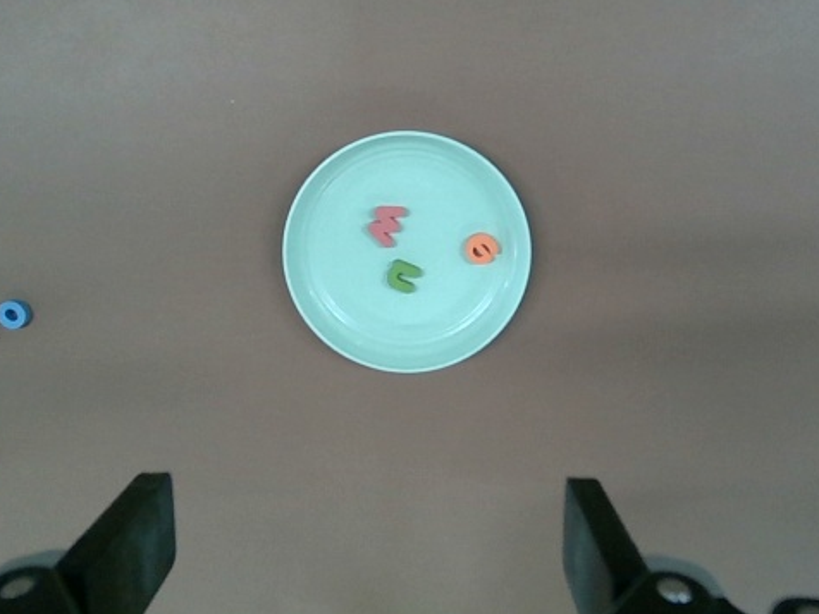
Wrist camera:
- How far away is the round mint-green plate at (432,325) from the hand's fingertips?
- approx. 16.0 in
